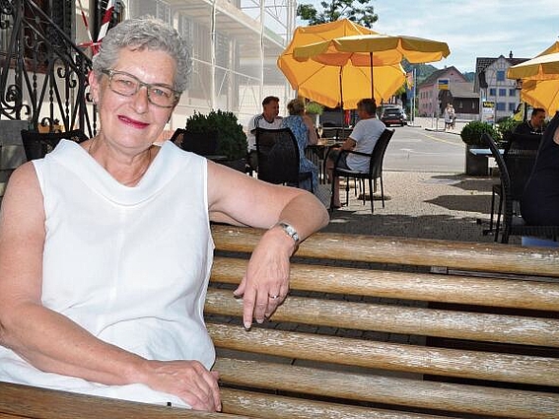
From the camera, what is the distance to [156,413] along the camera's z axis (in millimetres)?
1258

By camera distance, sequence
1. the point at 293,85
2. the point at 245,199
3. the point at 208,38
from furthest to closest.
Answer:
the point at 208,38 → the point at 293,85 → the point at 245,199

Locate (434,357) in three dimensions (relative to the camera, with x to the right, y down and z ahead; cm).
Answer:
(45, 43, 202)

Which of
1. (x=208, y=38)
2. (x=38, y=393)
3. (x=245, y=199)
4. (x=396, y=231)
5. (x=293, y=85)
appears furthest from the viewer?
(x=208, y=38)

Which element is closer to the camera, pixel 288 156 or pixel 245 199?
pixel 245 199

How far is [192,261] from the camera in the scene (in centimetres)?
201

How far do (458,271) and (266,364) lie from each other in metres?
0.71

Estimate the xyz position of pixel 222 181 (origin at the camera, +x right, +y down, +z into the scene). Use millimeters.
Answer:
(-172, -83, 2134)

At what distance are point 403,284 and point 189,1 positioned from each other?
16075mm

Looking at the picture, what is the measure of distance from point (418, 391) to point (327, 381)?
0.88ft

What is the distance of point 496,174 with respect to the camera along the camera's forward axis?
16.0 m

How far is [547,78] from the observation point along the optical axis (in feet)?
41.5

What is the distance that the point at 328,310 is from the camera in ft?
6.97

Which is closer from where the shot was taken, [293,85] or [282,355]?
[282,355]

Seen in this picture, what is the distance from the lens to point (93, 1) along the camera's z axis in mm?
12645

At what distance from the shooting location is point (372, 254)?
2078mm

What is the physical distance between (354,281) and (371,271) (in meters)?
0.06

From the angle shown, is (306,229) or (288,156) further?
(288,156)

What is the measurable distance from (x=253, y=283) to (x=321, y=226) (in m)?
0.32

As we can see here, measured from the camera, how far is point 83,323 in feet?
6.36

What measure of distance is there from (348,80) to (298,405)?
12.1 meters

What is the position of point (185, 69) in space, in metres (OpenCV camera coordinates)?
(-0.28, -0.42, 2.11)

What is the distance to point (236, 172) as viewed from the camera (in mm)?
2209
